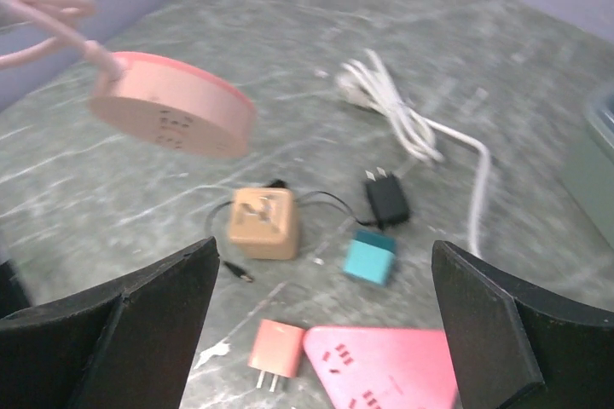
Operator: Would pulling the tan power strip at (x=263, y=229) toward the black plug at (x=386, y=199) mean dragging it to the left in the image?
Robot: no
Operator: To avoid crossing, the arm entering from the image's left edge should take which object, the tan power strip at (x=263, y=229) or the pink power strip at (x=384, y=366)?
Robot: the tan power strip
